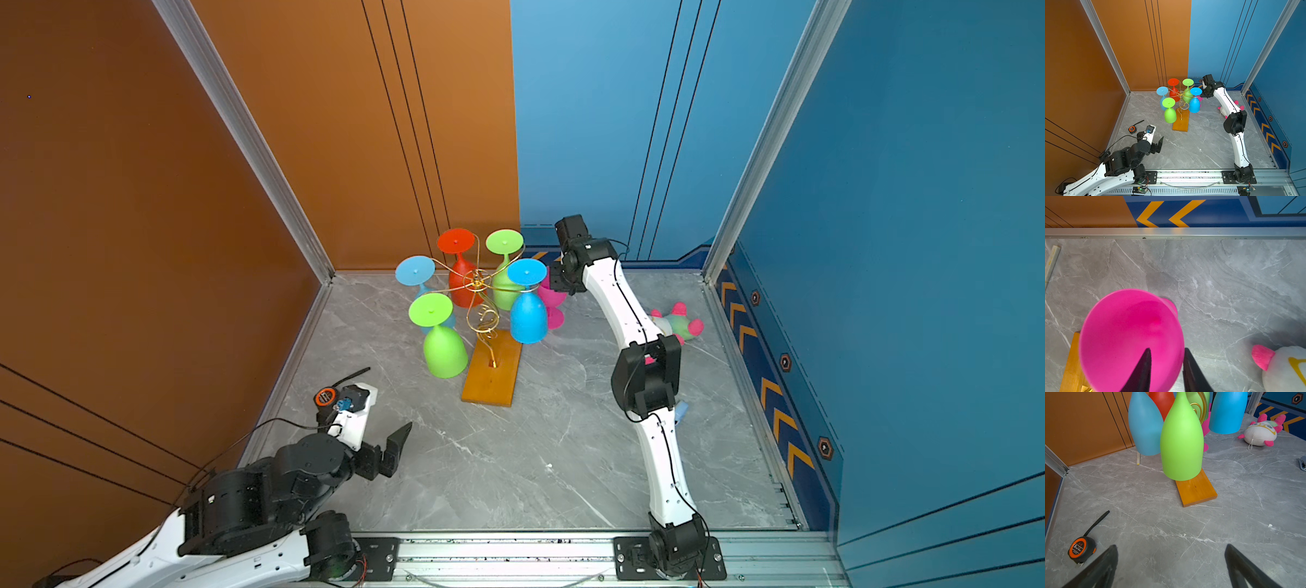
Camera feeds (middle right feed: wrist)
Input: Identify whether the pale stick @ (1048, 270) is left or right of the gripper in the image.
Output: left
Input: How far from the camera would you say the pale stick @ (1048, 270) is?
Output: 286 mm
